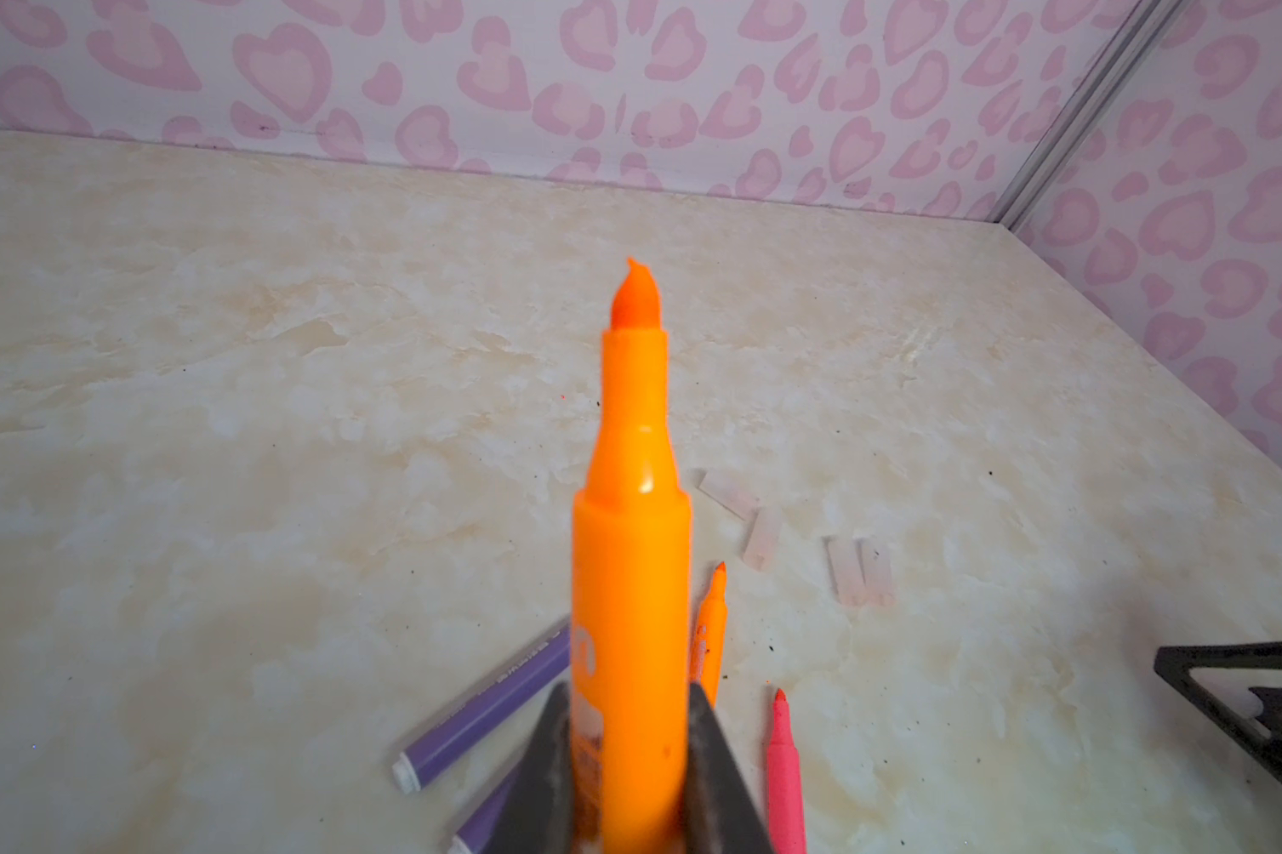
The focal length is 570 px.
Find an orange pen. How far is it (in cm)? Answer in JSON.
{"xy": [636, 748], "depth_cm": 6.3}
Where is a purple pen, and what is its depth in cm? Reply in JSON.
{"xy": [437, 748], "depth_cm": 22.7}
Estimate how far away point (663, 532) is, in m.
0.06
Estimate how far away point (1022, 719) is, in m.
0.31
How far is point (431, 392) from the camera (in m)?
0.36
